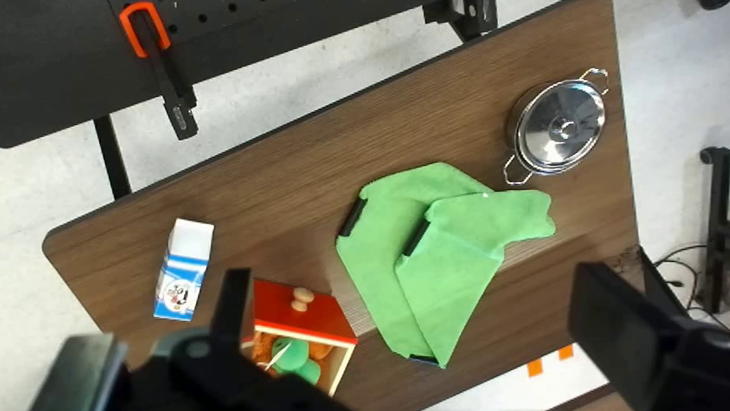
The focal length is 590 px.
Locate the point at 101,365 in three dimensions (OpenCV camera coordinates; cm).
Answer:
(-4.7, 2.9, 10.1)

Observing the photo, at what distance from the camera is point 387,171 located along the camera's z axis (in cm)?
63.1

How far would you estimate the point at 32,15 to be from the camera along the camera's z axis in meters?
0.443

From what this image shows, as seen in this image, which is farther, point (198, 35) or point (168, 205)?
point (168, 205)

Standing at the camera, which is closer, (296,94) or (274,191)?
(274,191)

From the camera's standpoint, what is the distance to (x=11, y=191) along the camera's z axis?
4.080ft

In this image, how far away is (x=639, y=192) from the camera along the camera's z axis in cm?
172.4

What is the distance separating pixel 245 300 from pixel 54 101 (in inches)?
16.85

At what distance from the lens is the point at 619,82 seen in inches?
26.07

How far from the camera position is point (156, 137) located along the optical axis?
130.7 centimetres

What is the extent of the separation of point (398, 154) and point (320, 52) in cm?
77.1

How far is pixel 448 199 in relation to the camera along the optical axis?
2.159 feet

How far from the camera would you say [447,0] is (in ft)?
1.802

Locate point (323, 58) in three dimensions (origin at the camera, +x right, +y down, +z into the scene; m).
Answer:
(-0.095, -0.331, 1.337)

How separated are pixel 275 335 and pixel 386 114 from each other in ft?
0.883

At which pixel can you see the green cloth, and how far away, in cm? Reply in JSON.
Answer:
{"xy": [435, 254], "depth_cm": 68.4}

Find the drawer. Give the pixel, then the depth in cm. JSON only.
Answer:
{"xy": [282, 310], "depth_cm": 61.7}

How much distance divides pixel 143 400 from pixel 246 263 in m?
0.533

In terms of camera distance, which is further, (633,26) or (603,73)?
(633,26)
